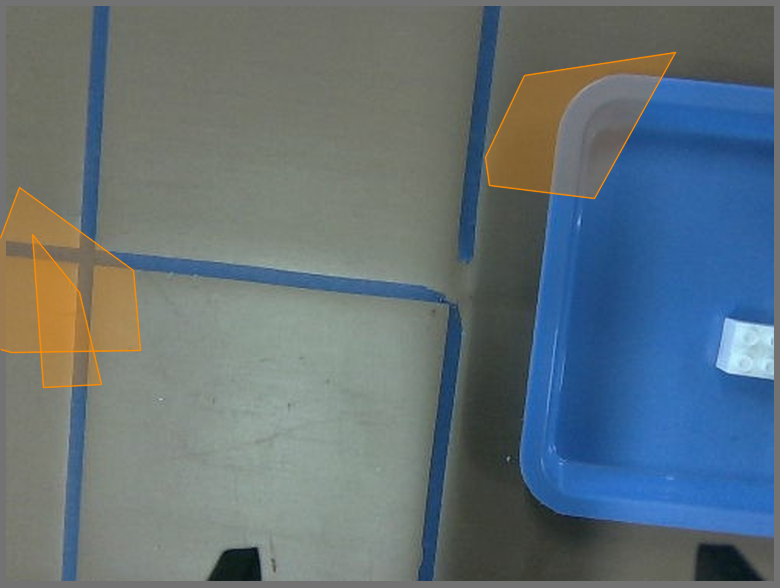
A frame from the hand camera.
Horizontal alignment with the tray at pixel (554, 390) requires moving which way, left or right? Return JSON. {"value": "right"}
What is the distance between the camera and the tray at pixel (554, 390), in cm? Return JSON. {"value_cm": 46.0}
